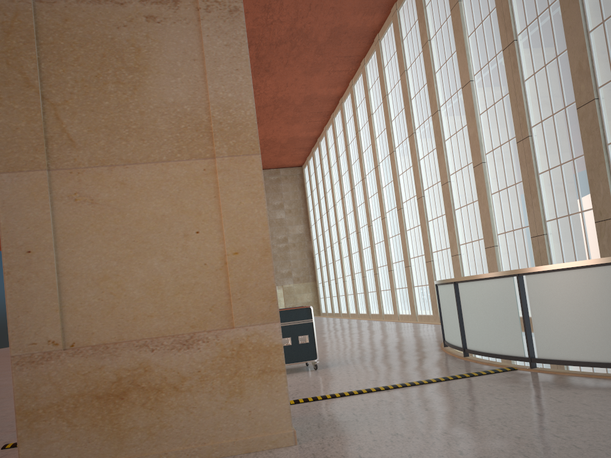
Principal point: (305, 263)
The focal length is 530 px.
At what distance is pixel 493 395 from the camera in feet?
24.8

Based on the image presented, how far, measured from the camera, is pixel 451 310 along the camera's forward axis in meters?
12.3

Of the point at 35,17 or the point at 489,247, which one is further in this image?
the point at 489,247

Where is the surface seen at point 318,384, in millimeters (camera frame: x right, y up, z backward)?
(264, -2384, -10367)

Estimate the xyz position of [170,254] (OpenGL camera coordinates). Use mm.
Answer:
(-1596, 109, -6236)

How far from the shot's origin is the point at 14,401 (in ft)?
19.0

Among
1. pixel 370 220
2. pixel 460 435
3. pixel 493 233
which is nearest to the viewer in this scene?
pixel 460 435

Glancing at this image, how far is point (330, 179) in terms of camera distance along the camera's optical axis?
4884 centimetres

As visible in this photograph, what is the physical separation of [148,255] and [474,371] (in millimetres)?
6413

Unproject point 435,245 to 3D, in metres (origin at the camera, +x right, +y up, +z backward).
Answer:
(6.81, 0.92, -27.71)

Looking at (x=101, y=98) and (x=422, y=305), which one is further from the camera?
(x=422, y=305)

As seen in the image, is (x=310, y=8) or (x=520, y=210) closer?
(x=520, y=210)

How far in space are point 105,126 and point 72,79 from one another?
682 mm

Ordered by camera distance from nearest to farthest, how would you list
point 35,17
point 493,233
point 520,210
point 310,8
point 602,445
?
point 602,445 < point 35,17 < point 520,210 < point 493,233 < point 310,8

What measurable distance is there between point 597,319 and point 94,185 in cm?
733

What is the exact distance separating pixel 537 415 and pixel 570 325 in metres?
2.77

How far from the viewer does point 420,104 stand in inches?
1085

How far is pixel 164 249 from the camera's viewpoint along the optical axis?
623 centimetres

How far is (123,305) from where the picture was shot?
610 centimetres

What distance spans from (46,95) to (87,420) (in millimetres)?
3777

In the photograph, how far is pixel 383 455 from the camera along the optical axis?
543cm

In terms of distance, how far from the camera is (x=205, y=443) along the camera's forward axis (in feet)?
20.0

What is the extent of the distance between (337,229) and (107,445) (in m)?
42.9
